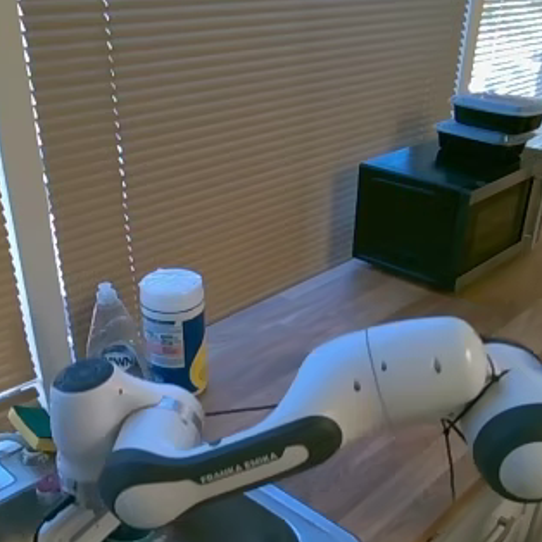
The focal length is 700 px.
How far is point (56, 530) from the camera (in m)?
0.830
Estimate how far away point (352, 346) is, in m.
0.731
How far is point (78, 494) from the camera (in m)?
0.841
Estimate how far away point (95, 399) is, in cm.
77.0
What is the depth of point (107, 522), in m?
0.911
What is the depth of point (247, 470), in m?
0.714
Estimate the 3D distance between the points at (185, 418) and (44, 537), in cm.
22.7
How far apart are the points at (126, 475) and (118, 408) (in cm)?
10.0
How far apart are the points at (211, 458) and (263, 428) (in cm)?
6.1
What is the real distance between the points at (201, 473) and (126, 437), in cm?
10.4
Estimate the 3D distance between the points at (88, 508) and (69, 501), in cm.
2.5
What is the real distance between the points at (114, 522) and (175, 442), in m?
0.231
